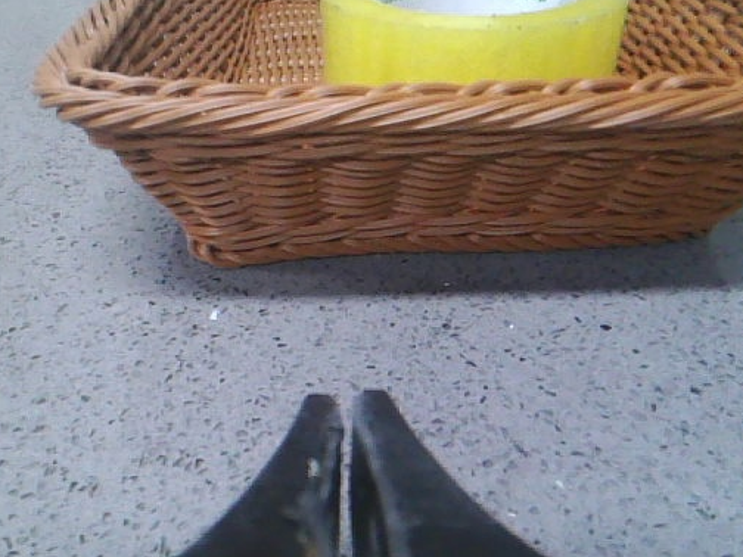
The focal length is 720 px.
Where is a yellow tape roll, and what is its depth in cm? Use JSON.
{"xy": [460, 21], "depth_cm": 23.2}
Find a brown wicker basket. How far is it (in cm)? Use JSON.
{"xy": [201, 67], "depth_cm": 31.2}
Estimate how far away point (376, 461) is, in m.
0.087
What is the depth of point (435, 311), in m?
0.219
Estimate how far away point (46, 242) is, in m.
0.256
